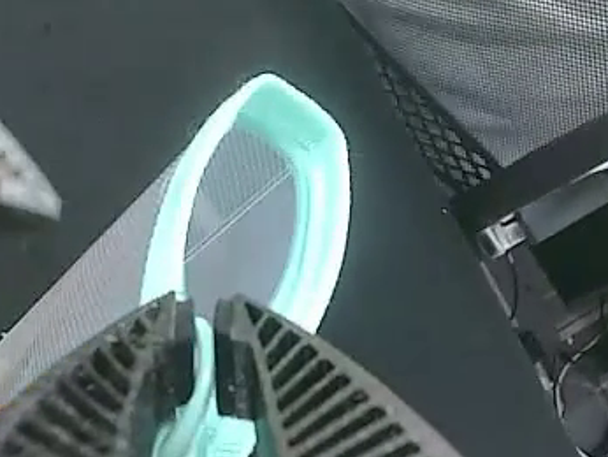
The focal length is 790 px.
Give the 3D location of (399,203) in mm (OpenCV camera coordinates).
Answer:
(58, -15, 479)

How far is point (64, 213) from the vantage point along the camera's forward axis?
362 millimetres

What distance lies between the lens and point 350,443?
0.095 meters

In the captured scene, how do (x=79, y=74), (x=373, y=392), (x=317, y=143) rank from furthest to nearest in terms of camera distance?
(x=79, y=74), (x=317, y=143), (x=373, y=392)

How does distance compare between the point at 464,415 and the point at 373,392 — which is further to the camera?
the point at 464,415

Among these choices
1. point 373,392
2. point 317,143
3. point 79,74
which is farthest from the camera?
point 79,74

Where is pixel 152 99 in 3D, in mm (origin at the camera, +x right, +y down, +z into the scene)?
(-79, -68, 411)

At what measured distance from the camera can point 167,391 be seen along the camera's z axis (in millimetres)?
118

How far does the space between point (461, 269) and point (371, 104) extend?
0.117 meters

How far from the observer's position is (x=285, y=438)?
0.096 m

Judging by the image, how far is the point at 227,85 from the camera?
1.453 feet

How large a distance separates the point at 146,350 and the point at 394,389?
0.329m

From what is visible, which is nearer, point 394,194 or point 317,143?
point 317,143

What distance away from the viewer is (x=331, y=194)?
0.576ft

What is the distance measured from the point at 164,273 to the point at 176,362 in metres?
0.028

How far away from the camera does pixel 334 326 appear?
42.0cm

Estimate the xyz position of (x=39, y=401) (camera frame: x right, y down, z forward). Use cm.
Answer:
(-3.2, 2.1, 9.7)

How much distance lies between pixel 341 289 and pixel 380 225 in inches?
2.09

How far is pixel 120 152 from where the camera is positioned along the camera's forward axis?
1.279 ft

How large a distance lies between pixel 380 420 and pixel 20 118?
1.031 ft

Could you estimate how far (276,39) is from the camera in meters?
0.477

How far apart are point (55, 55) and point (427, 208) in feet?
0.771

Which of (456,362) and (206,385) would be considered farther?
(456,362)
